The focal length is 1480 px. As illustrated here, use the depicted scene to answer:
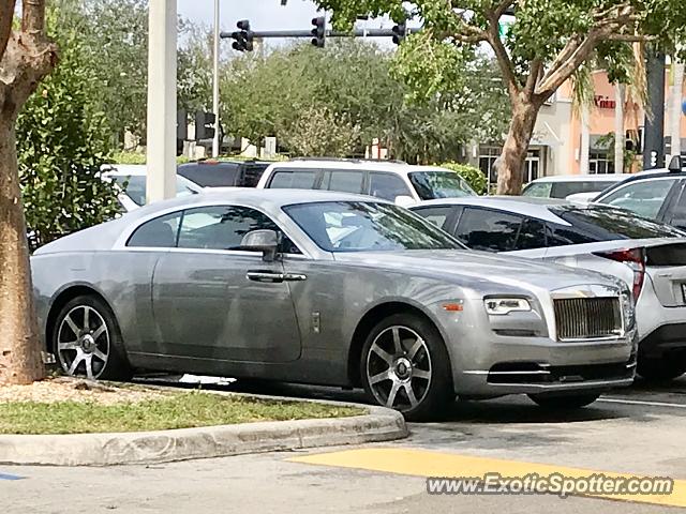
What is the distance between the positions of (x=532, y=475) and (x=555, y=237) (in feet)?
15.8

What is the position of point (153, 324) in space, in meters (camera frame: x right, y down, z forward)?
(-1.48, 0.53, 11.62)

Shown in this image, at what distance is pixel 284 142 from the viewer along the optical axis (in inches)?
2517

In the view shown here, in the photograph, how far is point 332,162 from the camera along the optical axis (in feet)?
74.1

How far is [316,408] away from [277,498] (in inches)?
101

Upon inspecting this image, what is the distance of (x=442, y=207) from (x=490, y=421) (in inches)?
136

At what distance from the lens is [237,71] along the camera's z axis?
6844 centimetres

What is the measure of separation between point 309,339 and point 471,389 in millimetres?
1327

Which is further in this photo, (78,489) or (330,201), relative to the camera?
(330,201)

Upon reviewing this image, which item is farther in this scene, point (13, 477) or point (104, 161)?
point (104, 161)

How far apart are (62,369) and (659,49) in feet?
48.0

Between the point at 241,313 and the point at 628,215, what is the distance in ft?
13.3

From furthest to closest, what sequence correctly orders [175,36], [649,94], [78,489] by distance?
[649,94] > [175,36] > [78,489]

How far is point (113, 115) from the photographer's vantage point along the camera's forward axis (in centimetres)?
5484

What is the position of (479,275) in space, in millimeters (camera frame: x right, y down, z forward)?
(967, 133, 10484)

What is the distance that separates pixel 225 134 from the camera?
64.7 m

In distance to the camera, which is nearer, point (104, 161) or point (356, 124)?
point (104, 161)

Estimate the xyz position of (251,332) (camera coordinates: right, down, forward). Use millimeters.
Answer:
(-688, 568, 11125)

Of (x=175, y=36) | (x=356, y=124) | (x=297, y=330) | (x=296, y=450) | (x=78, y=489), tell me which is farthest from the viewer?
(x=356, y=124)

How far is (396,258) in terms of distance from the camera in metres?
10.9

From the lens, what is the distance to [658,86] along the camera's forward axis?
2953cm

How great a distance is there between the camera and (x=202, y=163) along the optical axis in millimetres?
26062

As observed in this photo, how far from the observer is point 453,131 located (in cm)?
6631
